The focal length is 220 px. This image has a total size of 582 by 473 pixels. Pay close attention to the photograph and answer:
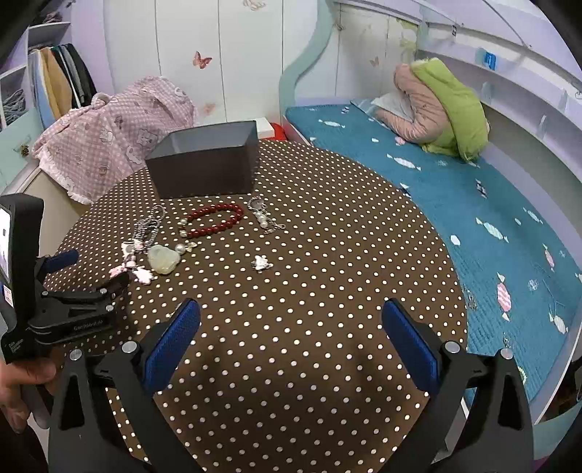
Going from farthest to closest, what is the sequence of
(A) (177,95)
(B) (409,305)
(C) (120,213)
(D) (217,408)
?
(A) (177,95)
(C) (120,213)
(B) (409,305)
(D) (217,408)

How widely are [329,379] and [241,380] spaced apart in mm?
64

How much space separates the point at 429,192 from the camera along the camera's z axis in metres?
0.748

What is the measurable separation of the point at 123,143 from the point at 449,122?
1.486m

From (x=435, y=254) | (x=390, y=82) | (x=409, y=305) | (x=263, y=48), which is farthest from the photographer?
(x=390, y=82)

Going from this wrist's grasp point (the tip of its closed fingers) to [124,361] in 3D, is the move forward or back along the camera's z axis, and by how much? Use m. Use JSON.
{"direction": "back", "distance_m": 0.077}

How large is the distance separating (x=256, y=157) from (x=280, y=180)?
5.5 centimetres

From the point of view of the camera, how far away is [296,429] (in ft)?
0.361

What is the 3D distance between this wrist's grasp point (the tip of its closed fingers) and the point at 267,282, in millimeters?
70

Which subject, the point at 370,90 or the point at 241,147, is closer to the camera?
the point at 241,147

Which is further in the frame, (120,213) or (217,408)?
(120,213)

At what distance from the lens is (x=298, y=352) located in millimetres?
152

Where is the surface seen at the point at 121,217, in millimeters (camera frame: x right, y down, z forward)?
(-253, -28, 264)

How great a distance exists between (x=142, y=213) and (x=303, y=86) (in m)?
1.470

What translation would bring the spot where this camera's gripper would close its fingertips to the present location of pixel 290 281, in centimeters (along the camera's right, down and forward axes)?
(-0.2, 0.3, 6.7)

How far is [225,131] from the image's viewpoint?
0.887 ft

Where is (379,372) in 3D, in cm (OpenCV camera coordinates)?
(6.5, 10.1, 13.5)

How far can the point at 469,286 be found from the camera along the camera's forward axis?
1.526 feet

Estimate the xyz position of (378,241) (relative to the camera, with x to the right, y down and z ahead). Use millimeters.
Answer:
(92, 5, 223)

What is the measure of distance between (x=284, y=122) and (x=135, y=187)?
51.09 inches

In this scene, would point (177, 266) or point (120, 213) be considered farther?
point (120, 213)

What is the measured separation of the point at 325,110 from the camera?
134.6 centimetres

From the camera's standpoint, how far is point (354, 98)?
143.5cm

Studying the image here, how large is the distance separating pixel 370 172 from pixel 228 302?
266 mm

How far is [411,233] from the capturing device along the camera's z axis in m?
0.228

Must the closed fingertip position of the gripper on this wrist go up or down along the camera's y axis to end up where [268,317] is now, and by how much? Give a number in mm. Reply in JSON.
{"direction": "down", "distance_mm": 29}

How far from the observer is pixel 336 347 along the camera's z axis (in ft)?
0.501
